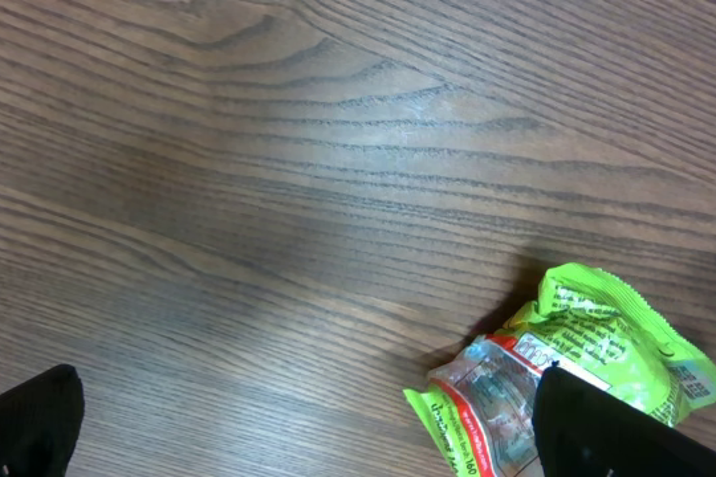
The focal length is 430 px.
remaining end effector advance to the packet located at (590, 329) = 10.0 centimetres
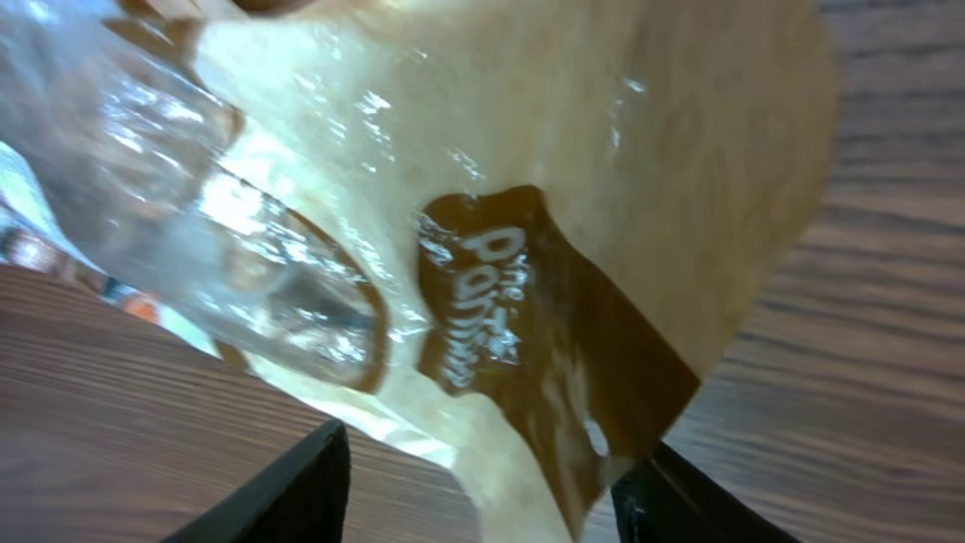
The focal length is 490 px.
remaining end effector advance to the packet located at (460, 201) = 5.3 centimetres
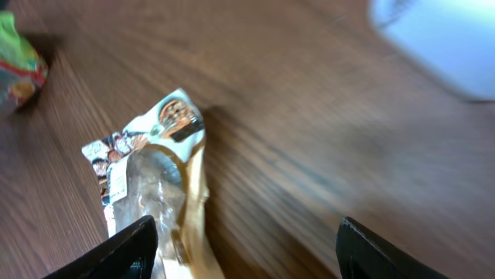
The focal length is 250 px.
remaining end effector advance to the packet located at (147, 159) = 8.5 centimetres
